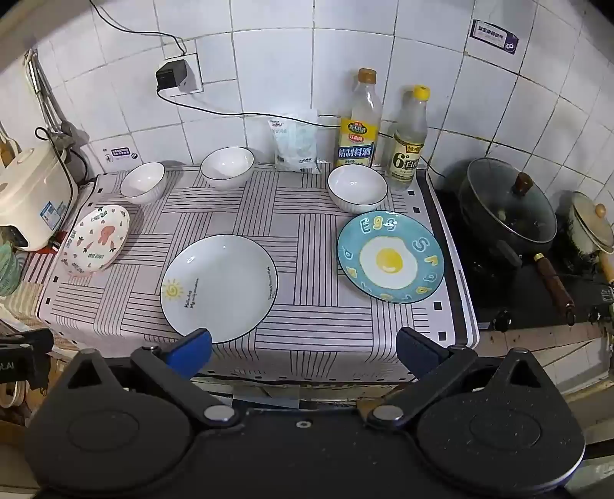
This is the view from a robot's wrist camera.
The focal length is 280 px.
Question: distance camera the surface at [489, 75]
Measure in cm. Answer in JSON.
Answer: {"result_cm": 39.9}

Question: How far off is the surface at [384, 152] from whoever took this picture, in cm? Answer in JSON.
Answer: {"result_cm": 61.9}

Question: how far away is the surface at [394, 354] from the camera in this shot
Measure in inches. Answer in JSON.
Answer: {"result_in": 17.0}

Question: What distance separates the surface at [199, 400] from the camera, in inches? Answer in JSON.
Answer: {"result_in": 2.4}

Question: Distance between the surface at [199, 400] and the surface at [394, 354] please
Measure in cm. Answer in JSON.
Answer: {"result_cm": 42.4}

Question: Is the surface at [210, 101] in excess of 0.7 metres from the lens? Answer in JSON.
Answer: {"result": false}

